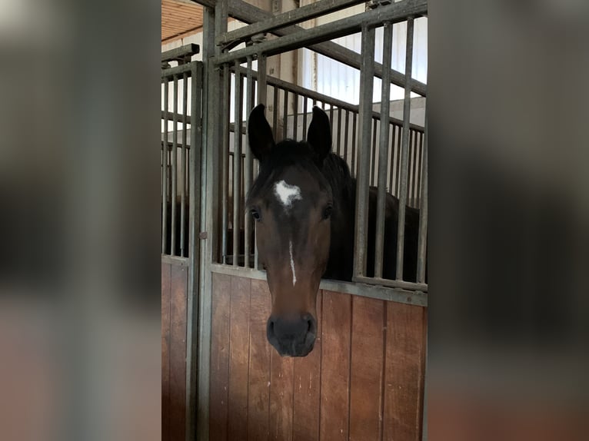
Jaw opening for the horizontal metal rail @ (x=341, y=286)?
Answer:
approximately 4.0 centimetres
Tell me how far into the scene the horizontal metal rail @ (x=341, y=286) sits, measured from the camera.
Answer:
approximately 206.2 centimetres
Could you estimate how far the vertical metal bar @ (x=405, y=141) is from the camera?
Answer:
approximately 189.2 centimetres
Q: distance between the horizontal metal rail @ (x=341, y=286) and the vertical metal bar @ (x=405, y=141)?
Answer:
approximately 60.4 centimetres
